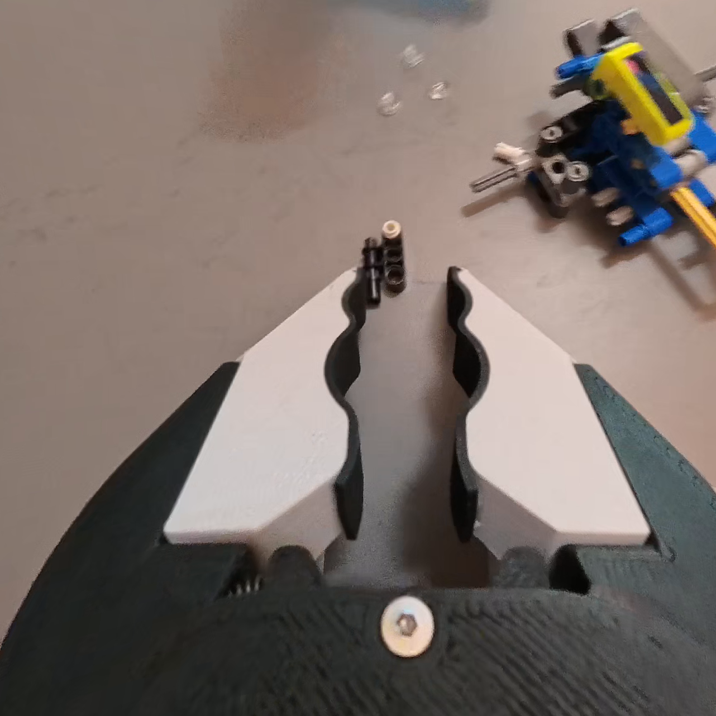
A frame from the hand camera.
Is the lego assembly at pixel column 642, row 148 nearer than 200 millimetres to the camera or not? Yep
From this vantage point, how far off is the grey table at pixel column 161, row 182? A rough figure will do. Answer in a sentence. The grey table at pixel column 161, row 182 has a depth from the camera of 186 millimetres.
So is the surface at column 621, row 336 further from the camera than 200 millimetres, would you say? Nope
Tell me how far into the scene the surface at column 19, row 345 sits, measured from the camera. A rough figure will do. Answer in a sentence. The range from the camera to the surface at column 19, row 345 is 182 millimetres.
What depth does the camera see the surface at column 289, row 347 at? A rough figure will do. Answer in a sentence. The camera sees the surface at column 289, row 347 at a depth of 100 millimetres.
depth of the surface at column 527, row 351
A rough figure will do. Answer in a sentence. Relative to the camera, the surface at column 527, row 351 sits at a depth of 93 millimetres.
